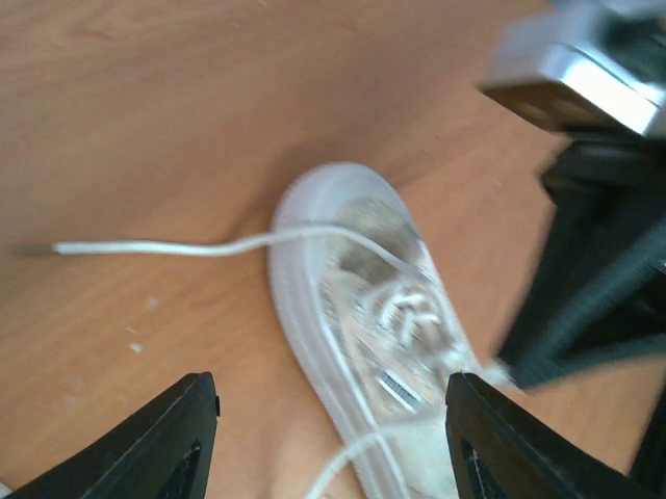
Camera-to-pixel 41,123 range?
[1] 22.8 centimeters [2] 13.5 centimeters
[1] 22.8 centimeters
Compute the depth of pixel 164,264 in camera coordinates.
[1] 23.5 centimeters [2] 35.4 centimeters
[1] 23.5 centimeters
Is pixel 604,305 or pixel 380,473 the nearer one?
[1] pixel 604,305 [2] pixel 380,473
[1] pixel 604,305
Does pixel 31,344 sit beyond the 40 centimeters mark from the camera?
[1] Yes [2] No
[2] No
How far away from the viewer does pixel 264,331 sit?
[1] 24.7 centimeters [2] 14.3 centimeters
[1] 24.7 centimeters
distance from camera to pixel 575,271?
[1] 21.5 centimeters [2] 14.3 centimeters
[2] 14.3 centimeters
